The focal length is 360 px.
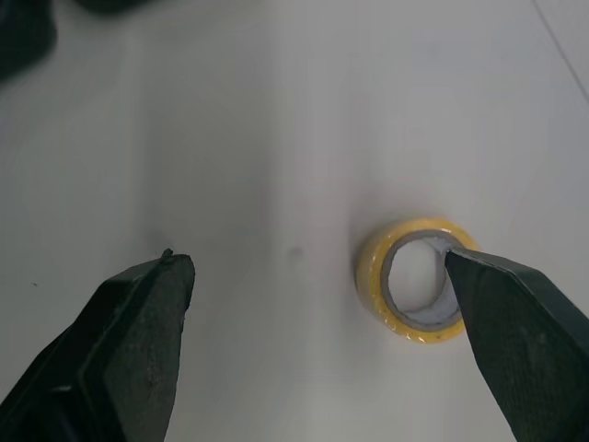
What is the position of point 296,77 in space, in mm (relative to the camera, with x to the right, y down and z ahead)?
(1, -57, 144)

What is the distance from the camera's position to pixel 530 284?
6.7cm

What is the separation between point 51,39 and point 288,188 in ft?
0.331

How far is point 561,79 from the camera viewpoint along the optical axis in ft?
0.546

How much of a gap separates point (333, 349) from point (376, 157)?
0.077 metres

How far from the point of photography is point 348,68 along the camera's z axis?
148mm

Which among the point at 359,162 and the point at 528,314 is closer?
the point at 528,314

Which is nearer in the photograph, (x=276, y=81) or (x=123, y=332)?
(x=123, y=332)

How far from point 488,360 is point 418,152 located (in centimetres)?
9.2

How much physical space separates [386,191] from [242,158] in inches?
2.30

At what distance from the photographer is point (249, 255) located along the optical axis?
0.450ft

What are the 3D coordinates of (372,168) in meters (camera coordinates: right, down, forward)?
(0.032, -0.021, 0.146)

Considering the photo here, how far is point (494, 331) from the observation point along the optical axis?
0.075m

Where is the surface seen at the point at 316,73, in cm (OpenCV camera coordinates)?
(0.9, -6.0, 14.6)

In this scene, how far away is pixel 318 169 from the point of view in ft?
0.470

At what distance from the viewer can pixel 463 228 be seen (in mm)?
148

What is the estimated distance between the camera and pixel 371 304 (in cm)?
13.1

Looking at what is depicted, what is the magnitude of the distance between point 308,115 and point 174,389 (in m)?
0.107

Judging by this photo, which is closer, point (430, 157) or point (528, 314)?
point (528, 314)

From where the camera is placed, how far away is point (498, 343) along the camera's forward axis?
74mm

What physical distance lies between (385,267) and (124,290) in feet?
0.286
